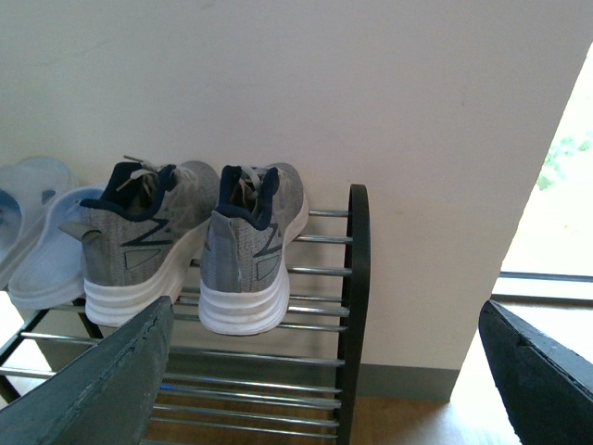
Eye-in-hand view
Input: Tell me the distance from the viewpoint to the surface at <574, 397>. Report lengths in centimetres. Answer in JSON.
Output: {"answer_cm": 6.8}
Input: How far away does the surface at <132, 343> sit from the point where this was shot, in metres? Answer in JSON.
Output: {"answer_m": 0.078}
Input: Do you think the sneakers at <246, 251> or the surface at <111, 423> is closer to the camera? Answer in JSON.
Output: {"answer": "surface at <111, 423>"}
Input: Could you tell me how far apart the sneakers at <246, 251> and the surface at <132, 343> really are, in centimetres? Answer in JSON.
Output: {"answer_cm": 22.8}
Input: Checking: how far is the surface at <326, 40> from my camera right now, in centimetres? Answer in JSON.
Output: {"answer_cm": 45.7}
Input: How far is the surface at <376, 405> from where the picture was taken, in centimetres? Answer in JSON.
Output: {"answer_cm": 82.6}
